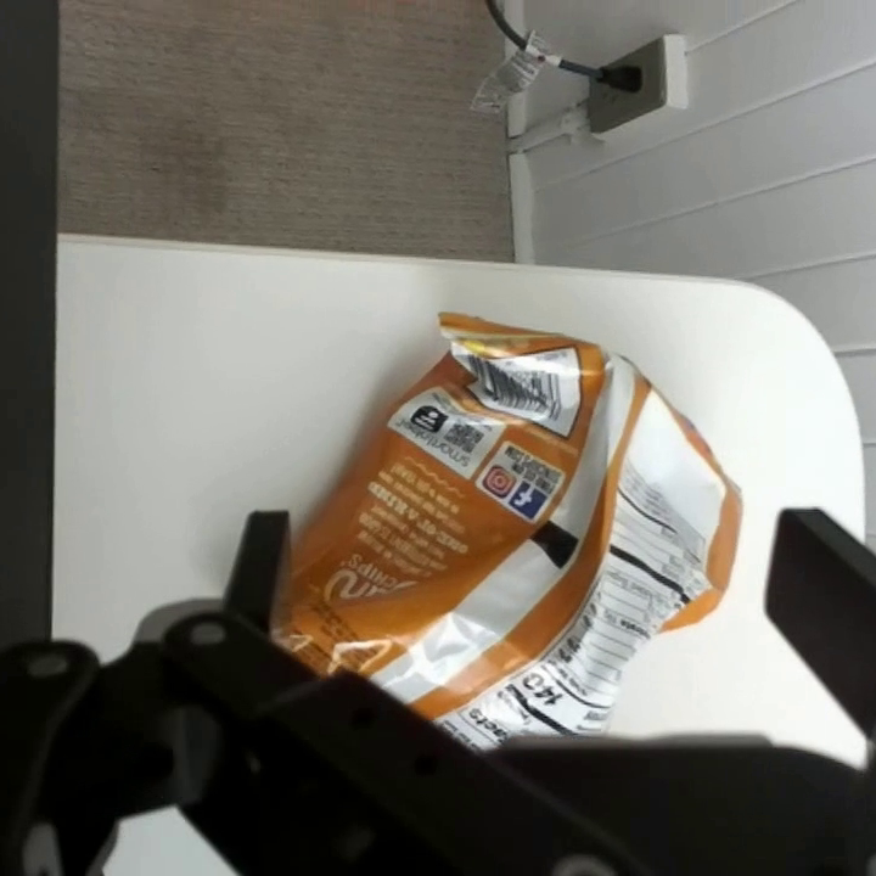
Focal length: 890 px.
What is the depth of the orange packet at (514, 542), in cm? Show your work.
Physical size ≈ 9.9 cm
Edge pixels: (362, 442), (657, 636)
Size in the image = √((657 - 362)² + (636 - 442)²) = 353 px
Depth = focal length × physical size / size in the image = 890 × 9.9 / 353 = 25.0 cm
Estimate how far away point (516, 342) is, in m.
0.243
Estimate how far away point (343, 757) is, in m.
0.086
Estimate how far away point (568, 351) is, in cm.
24.1
